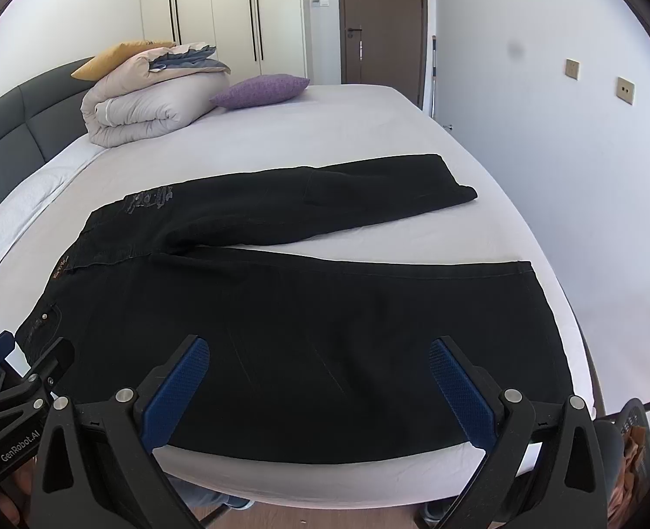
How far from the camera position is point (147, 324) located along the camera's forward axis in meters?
0.267

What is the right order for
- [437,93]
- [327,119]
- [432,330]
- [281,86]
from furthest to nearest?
[437,93] → [281,86] → [327,119] → [432,330]

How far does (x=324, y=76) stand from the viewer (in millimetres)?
2640

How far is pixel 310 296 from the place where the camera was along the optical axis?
0.954ft

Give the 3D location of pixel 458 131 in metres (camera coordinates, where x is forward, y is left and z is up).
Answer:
(1.867, -1.139, 1.121)

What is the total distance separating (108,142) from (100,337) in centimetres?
143.4

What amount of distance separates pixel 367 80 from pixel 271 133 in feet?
9.094

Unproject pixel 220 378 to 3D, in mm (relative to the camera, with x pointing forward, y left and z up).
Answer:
(226, 100, -109)

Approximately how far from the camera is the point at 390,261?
0.326 metres

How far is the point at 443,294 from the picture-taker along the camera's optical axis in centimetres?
29.1

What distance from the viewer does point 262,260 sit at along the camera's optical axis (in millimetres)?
331

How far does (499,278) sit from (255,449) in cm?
34.8

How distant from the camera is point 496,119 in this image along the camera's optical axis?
1.245 metres

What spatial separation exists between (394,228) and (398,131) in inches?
19.81

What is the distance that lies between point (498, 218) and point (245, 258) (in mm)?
417

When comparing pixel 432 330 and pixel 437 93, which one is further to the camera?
pixel 437 93

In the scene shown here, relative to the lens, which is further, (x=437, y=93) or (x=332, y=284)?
(x=437, y=93)

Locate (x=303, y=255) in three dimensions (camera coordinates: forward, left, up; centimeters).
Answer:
(34.2, 2.7, 1.1)

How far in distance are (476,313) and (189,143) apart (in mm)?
950

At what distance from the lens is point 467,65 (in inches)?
55.66

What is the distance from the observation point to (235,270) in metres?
0.319

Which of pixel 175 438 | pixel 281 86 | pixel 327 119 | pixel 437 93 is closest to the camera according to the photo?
pixel 175 438

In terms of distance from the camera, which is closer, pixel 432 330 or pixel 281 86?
pixel 432 330
